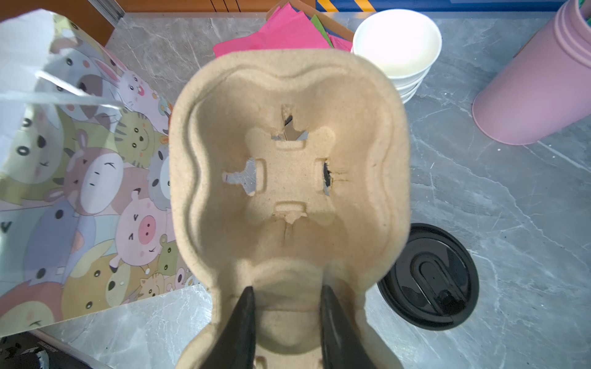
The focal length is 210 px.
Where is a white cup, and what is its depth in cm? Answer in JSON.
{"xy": [397, 39], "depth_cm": 22.5}
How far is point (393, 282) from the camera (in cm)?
19.3
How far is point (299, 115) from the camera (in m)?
0.11
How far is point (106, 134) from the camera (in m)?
0.18
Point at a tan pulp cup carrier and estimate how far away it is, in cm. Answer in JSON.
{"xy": [319, 86], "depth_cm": 9.4}
